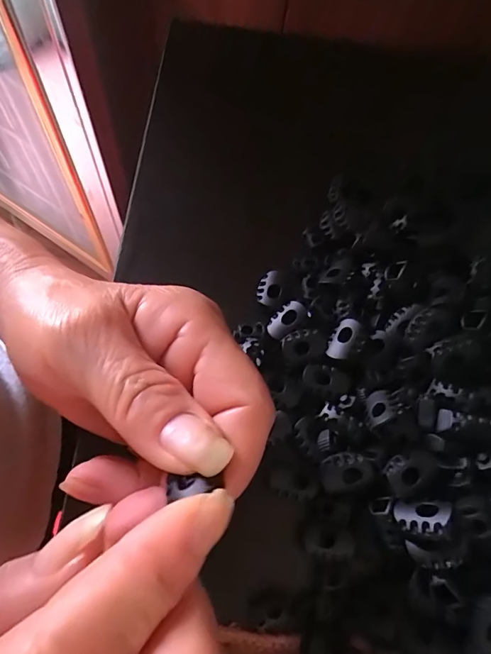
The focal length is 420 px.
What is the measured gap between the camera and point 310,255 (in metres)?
0.23

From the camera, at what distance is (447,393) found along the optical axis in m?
0.17

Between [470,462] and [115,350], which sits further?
[470,462]

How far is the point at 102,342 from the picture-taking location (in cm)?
12.6

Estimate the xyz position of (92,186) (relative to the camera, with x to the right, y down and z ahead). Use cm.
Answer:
(-21.7, -19.9, 59.8)

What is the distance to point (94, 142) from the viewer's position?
1.651 feet

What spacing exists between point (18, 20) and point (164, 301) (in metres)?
0.44

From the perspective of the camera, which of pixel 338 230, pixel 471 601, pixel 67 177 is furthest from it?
pixel 67 177

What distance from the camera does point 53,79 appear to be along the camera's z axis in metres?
0.46

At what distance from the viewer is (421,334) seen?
0.18 m

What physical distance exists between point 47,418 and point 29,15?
0.38 meters

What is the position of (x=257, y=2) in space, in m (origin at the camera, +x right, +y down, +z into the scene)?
(0.011, -0.296, 0.383)

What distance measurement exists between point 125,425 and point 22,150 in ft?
2.30

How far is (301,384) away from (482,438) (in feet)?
0.25

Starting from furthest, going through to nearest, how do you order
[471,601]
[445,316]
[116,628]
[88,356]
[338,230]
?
[338,230]
[445,316]
[471,601]
[88,356]
[116,628]

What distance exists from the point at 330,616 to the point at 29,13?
52.7 centimetres

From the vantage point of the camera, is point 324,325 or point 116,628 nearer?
point 116,628

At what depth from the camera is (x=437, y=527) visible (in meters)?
0.15

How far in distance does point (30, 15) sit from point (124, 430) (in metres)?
0.46

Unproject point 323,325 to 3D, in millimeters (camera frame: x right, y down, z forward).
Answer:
(38, -1, 203)

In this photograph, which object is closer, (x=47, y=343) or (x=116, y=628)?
(x=116, y=628)

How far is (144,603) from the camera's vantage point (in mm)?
86

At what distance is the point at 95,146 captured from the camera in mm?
507
